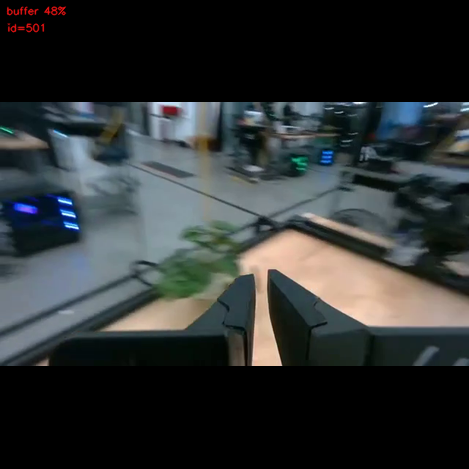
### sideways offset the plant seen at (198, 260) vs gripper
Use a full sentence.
The side offset from the fingertips to the plant seen at (198, 260) works out to 7.2 cm to the left.

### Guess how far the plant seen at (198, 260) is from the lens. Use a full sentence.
The photo places the plant seen at (198, 260) at a depth of 37.5 cm.

